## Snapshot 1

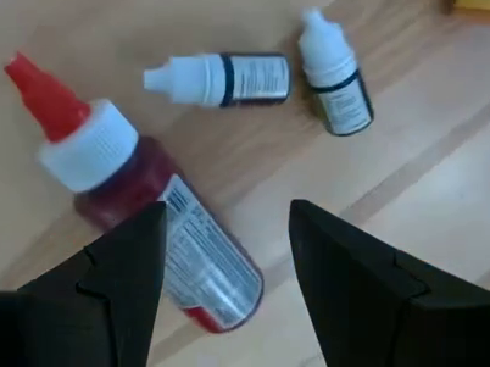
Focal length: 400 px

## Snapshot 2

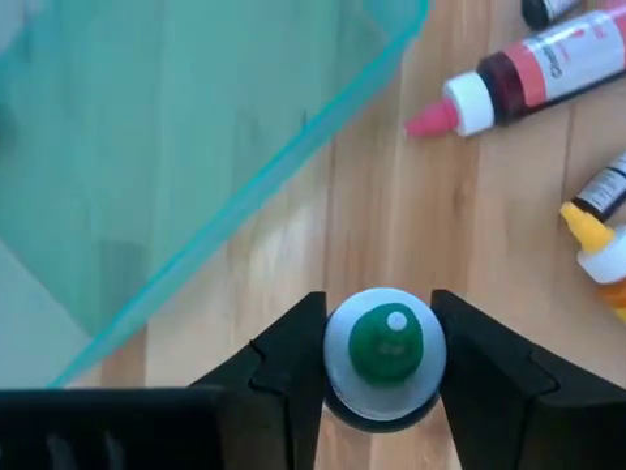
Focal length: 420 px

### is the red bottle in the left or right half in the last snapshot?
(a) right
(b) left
(a)

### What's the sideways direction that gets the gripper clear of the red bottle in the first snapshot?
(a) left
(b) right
(b)

